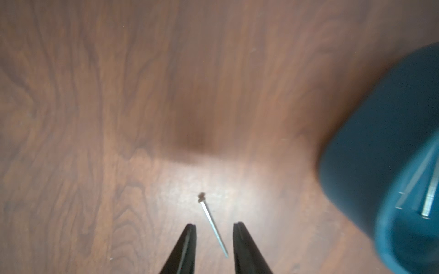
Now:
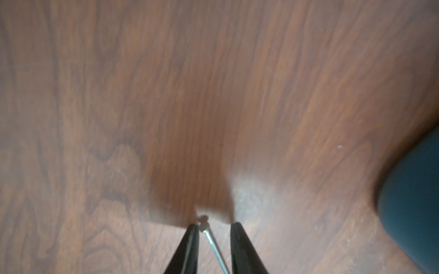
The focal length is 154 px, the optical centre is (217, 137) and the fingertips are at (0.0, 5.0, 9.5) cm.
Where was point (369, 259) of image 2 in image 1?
[328, 226]
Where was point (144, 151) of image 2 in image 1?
[153, 151]
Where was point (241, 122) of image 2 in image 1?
[213, 128]
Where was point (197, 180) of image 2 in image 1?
[189, 169]
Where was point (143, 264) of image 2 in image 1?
[154, 235]
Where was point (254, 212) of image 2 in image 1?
[231, 191]
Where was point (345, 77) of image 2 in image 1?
[276, 95]
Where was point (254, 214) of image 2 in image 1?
[231, 193]
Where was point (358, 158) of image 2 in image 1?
[298, 146]
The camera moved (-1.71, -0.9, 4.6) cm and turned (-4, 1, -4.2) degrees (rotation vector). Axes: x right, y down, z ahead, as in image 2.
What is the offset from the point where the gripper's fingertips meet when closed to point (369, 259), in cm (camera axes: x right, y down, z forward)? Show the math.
Same point in image 1: (328, 226)
Lens distortion: small
With the camera's turn undone = (328, 226) rotated by (4, -1, 4.2) degrees = (314, 219)
Disparity in x = 314 - 369 = -55 px
Pixels from centre = 314 - 217 = 97 px
Depth = (focal length * move right - pixels from centre * move ahead) / disparity = (154 * (-1.71) - 97 * 4.6) / (-55) = (-263.34 - 446.2) / (-55) = -709.54 / (-55) = 12.9 cm
Right of the camera ~ 12.8 cm
Down from the camera ~ 9.6 cm
From the fingertips = (right, down, depth) - fingertips = (12.8, 9.6, 12.9) - (0.0, 5.0, 9.5) = (12.8, 4.6, 3.4) cm
Is that point where the fingertips would close? no
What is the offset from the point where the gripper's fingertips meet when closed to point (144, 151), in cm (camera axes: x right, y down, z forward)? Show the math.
Same point in image 1: (153, 151)
Lens distortion: small
With the camera's turn undone = (153, 151) rotated by (4, -1, 4.2) degrees = (150, 135)
Disparity in y = 135 - 151 = -16 px
Pixels from centre = 135 - 137 = -2 px
Depth = (focal length * move down - pixels from centre * move ahead) / disparity = (154 * (-0.9) - (-2) * 4.6) / (-16) = (-138.6 - (-9.2)) / (-16) = -129.4 / (-16) = 8.1 cm
Right of the camera = (x - centre x) * depth / focal length = (144 - 217) * 8.1 / 154 = -3.8 cm
Down from the camera = (y - centre y) * depth / focal length = (151 - 137) * 8.1 / 154 = 0.7 cm
From the fingertips = (right, down, depth) - fingertips = (-3.8, 0.7, 8.1) - (0.0, 5.0, 9.5) = (-3.8, -4.3, -1.4) cm
Is that point where the fingertips would close? no
